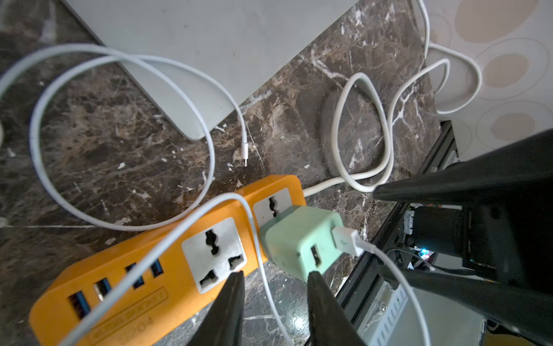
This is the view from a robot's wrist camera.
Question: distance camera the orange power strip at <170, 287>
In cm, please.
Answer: 11 cm

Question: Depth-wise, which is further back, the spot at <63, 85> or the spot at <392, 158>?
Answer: the spot at <392, 158>

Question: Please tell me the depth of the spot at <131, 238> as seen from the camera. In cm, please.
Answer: 12 cm

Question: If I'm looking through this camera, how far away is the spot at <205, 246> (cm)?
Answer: 12 cm

